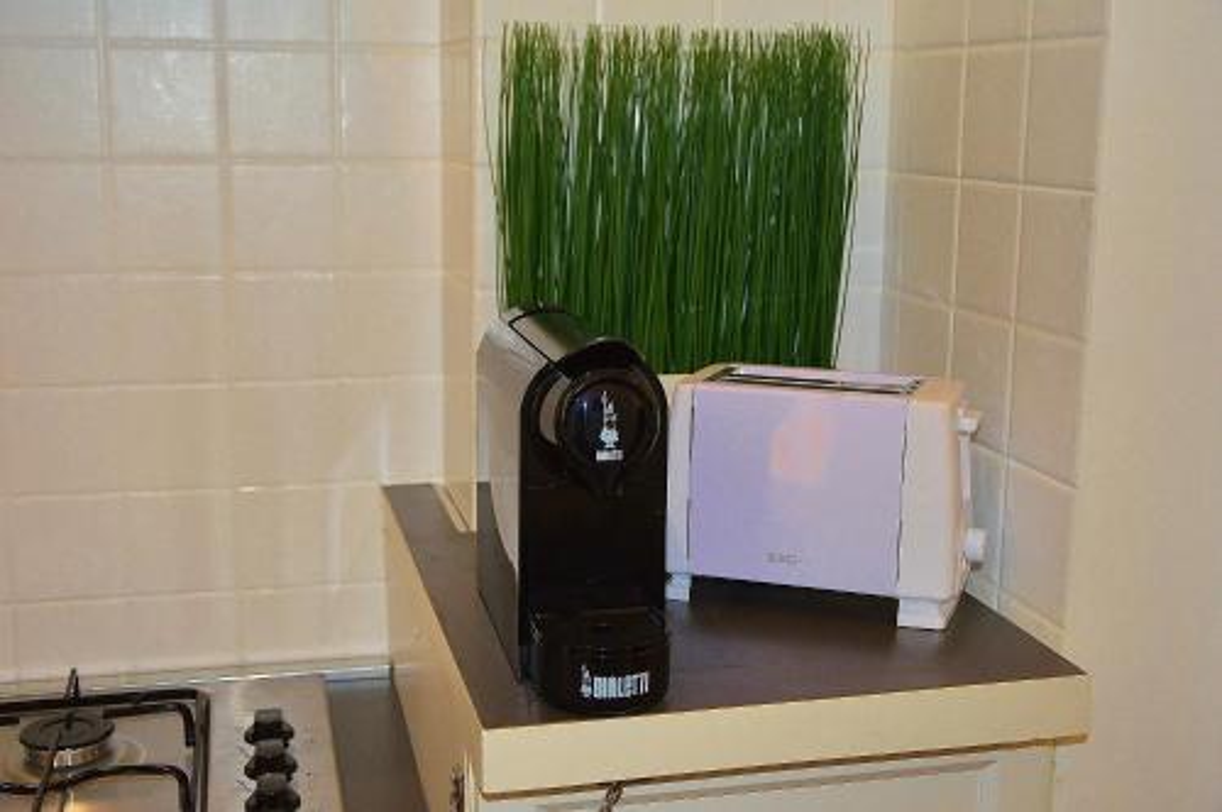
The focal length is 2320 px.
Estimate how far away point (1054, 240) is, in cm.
176.1
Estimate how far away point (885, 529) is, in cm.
176.7
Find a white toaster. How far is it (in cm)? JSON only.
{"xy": [824, 485], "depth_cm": 177.2}
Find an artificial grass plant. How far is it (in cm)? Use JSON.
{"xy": [680, 187], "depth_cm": 194.8}
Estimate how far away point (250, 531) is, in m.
2.179
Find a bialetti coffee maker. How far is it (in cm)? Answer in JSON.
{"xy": [575, 509], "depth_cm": 164.2}
